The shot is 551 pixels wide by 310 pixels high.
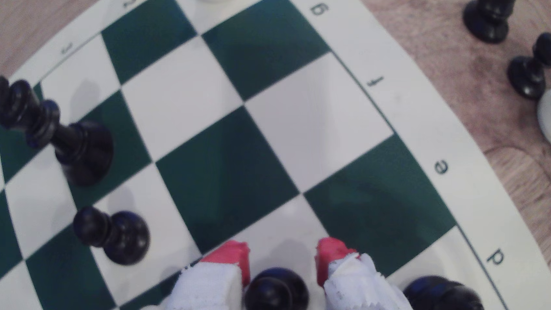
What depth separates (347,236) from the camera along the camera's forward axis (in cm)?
11.9

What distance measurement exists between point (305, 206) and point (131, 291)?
0.214 ft

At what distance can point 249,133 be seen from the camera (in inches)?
5.26

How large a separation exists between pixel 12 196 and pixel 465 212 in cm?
18.0

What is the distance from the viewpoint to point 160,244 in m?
0.12

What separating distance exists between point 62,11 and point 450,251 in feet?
0.69

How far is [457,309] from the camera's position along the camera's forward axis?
0.245ft

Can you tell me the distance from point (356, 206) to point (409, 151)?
0.084ft

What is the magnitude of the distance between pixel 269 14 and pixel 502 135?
3.94 inches

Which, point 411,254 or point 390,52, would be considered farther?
point 390,52

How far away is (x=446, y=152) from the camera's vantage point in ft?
0.41

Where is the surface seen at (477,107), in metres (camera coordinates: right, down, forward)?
(0.073, -0.018, 0.128)

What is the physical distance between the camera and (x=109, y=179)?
135 mm

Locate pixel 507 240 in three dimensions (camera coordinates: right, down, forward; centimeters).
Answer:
(7.8, 2.8, 11.1)

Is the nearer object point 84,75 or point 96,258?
point 96,258

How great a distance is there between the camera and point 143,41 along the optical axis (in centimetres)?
15.3

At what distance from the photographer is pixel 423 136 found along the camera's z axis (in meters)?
0.13

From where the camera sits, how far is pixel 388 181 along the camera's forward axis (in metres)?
0.12

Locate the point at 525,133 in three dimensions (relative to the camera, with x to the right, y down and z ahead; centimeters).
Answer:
(9.3, -0.9, 12.2)

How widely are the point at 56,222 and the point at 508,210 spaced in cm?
16.6

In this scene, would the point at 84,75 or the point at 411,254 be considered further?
the point at 84,75
